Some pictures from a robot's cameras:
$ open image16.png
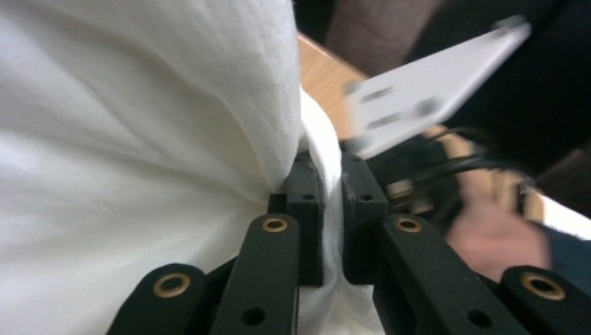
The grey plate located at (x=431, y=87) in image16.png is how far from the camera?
14.8 centimeters from the camera.
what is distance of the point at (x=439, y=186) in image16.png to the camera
Depth: 16.3 centimeters.
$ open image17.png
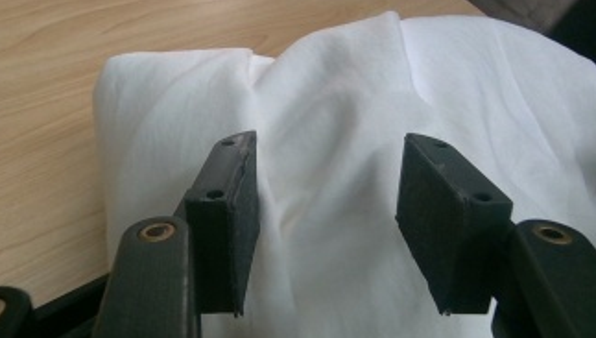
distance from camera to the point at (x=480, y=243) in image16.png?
About 16.7 centimeters from the camera.
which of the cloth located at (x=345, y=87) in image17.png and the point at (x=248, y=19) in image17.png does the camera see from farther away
That's the point at (x=248, y=19) in image17.png.
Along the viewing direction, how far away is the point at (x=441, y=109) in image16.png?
Somewhere near 13.9 centimeters.
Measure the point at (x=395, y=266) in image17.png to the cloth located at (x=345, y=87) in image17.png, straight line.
They're about 7.2 centimeters apart.
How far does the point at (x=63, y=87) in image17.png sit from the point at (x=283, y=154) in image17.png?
Just about 15.9 centimeters.
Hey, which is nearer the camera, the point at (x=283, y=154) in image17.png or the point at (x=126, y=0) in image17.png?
The point at (x=283, y=154) in image17.png, it seems.
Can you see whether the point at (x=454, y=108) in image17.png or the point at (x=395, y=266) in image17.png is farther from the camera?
The farther one is the point at (x=454, y=108) in image17.png.
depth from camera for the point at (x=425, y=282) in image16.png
The camera is 5.5 centimeters from the point at (x=425, y=282) in image16.png.
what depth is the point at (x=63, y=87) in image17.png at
About 22.3 centimeters from the camera.
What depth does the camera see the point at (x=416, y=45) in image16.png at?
Estimated at 110.7 centimeters.
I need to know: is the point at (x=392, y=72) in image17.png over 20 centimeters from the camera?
No.
